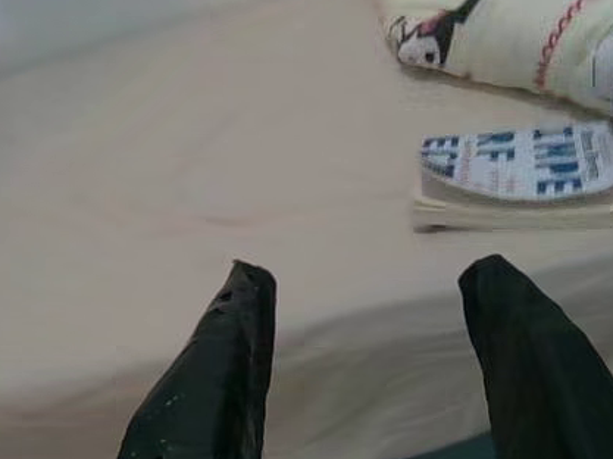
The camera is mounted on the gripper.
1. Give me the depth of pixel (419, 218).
634 millimetres
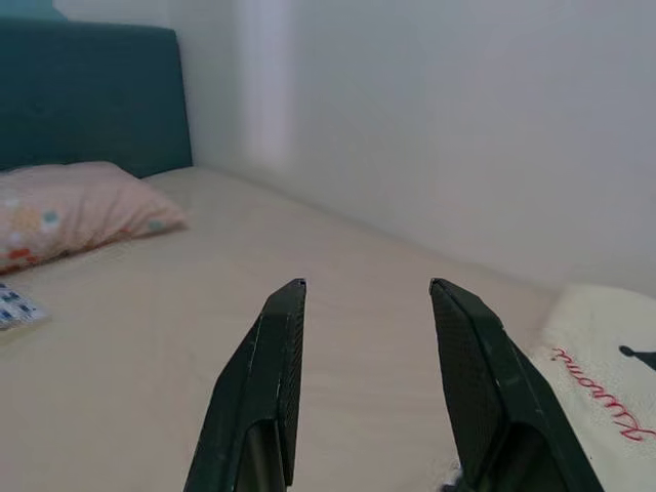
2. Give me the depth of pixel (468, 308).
88 millimetres
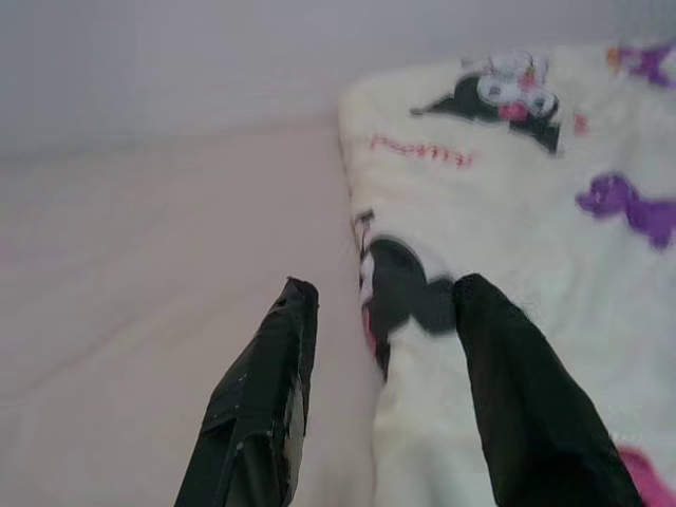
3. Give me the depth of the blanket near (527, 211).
428 millimetres
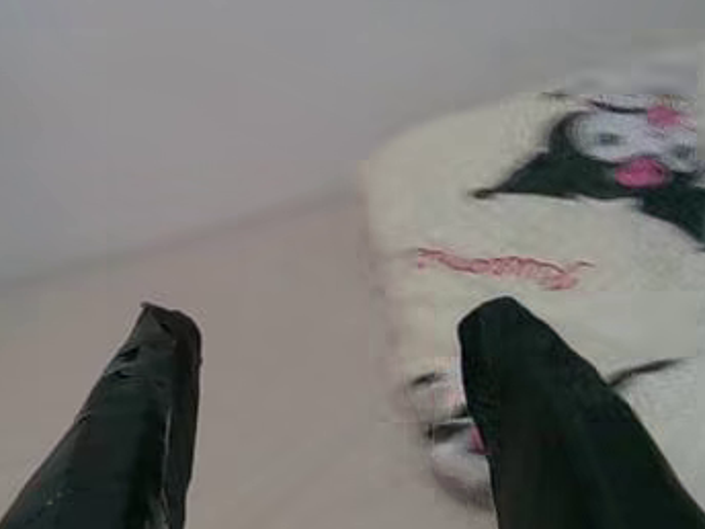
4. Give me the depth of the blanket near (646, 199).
756 millimetres
